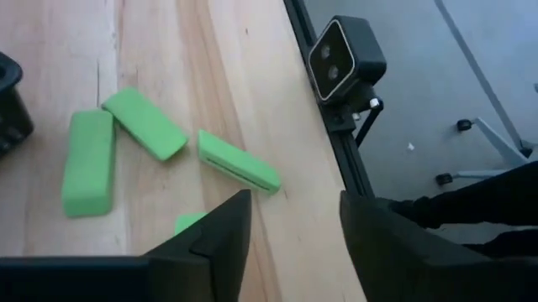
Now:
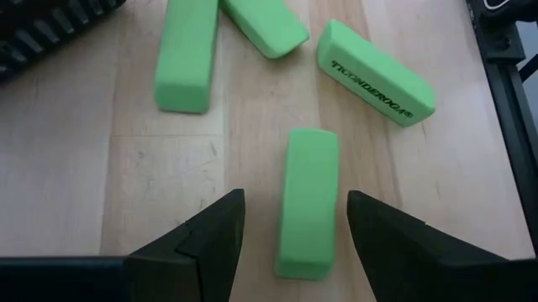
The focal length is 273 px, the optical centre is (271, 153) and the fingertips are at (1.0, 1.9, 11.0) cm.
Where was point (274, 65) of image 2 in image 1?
[165, 163]
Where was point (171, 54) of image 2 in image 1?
[74, 173]
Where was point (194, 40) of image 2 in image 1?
[93, 159]
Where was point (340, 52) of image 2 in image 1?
[208, 153]
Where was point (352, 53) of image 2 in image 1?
[215, 154]
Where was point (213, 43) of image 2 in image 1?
[111, 157]
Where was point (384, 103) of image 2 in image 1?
[250, 182]
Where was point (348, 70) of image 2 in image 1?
[218, 163]
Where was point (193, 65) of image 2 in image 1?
[93, 180]
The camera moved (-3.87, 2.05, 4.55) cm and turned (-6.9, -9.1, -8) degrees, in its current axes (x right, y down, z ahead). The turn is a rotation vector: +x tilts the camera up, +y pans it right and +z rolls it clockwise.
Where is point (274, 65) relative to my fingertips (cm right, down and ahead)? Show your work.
Match in image 1: (165, 163)
Lens distortion: small
Corrected for the turn = (165, 163) rotated by (6.9, 9.1, 8) degrees = (214, 119)
Parallax in x = 214 - 274 = -60 px
Pixels from centre = 214 - 271 = -57 px
Depth = (focal length * move right - pixels from centre * move ahead) / parallax = (273 * (-3.87) - (-57) * 4.55) / (-60) = (-1056.51 - (-259.35)) / (-60) = -797.16 / (-60) = 13.3 cm
Right of the camera = (x - centre x) * depth / focal length = (274 - 271) * 13.3 / 273 = 0.1 cm
Down from the camera = (y - centre y) * depth / focal length = (65 - 153) * 13.3 / 273 = -4.3 cm
Offset = (right, down, depth) - fingertips = (0.1, -4.3, 13.3) - (1.0, 1.9, 11.0) = (-0.9, -6.2, 2.3) cm
Would closing now pinch that exact spot? no
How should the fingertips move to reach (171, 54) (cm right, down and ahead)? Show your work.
Match in image 1: (74, 173)
Lens distortion: small
Corrected for the turn = (74, 173) rotated by (6.9, 9.1, 8) degrees = (134, 117)
Parallax in y = 117 - 54 = 63 px
Pixels from centre = 117 - 153 = -36 px
Depth = (focal length * move down - pixels from centre * move ahead) / parallax = (273 * 2.05 - (-36) * 4.55) / 63 = (559.65 - (-163.8)) / 63 = 723.45 / 63 = 11.5 cm
Right of the camera = (x - centre x) * depth / focal length = (171 - 271) * 11.5 / 273 = -4.2 cm
Down from the camera = (y - centre y) * depth / focal length = (54 - 153) * 11.5 / 273 = -4.2 cm
Offset = (right, down, depth) - fingertips = (-4.2, -4.2, 11.5) - (1.0, 1.9, 11.0) = (-5.2, -6.1, 0.5) cm
Would closing now pinch that exact spot? no
